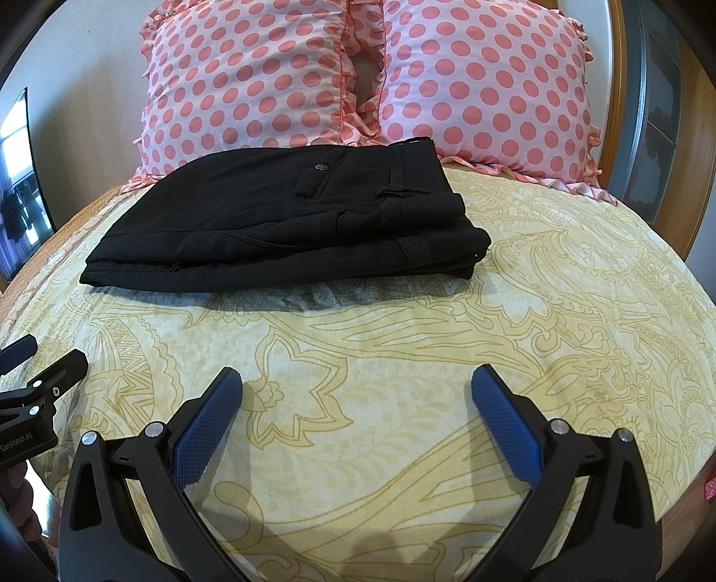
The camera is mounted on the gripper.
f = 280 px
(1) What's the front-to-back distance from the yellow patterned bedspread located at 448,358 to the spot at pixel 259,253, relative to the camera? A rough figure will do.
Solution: 2 centimeters
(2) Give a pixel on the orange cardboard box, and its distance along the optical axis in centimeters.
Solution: not in this picture
